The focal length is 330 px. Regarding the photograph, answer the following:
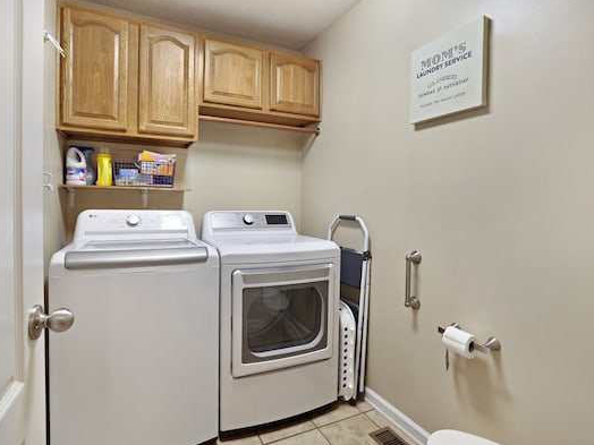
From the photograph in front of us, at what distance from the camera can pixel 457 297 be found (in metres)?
1.56

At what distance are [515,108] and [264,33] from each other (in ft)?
6.23

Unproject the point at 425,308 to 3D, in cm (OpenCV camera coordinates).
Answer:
(66, 44, 172)

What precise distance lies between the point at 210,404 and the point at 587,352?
61.7 inches

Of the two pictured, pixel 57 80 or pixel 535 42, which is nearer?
pixel 535 42

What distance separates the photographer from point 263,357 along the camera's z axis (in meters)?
1.75

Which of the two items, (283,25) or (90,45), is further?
(283,25)

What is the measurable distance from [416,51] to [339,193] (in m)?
0.98

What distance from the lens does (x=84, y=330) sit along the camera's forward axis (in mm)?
1353

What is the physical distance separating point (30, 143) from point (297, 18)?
2157 millimetres

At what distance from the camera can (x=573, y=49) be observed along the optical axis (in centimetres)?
116

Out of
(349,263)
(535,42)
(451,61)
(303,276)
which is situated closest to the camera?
(535,42)

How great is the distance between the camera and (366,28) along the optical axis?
207cm

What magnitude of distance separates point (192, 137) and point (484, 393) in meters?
2.07

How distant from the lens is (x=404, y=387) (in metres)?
1.85

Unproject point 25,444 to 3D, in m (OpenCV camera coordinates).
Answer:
(-0.55, 0.45, 0.63)

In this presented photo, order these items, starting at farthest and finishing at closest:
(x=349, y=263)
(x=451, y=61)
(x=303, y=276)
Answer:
(x=349, y=263) → (x=303, y=276) → (x=451, y=61)

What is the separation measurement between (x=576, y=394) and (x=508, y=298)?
0.36 m

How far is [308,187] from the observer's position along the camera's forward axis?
8.97ft

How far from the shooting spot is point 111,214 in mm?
1933

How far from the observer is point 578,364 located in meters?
1.17

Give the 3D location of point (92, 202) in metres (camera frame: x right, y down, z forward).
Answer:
(-1.40, -0.14, 2.14)

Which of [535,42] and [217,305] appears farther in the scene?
[217,305]
